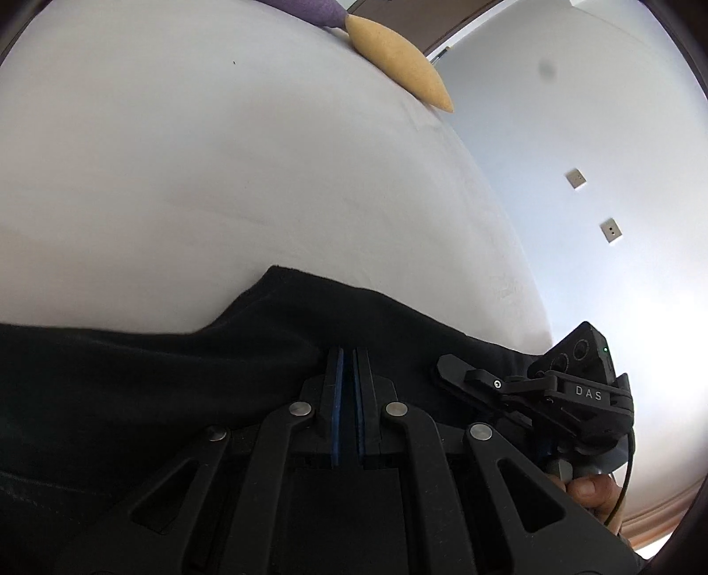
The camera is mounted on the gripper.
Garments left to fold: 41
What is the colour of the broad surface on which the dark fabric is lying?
White or off-white
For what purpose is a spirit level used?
Checking whether a surface is level
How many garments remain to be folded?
There are 41 garments left to fold.
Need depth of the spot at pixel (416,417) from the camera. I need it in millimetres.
Depth: 75 mm.
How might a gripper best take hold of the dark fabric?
Pinch a raised fold gently
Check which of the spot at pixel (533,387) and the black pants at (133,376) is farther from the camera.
the spot at pixel (533,387)
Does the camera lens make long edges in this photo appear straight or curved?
Curved
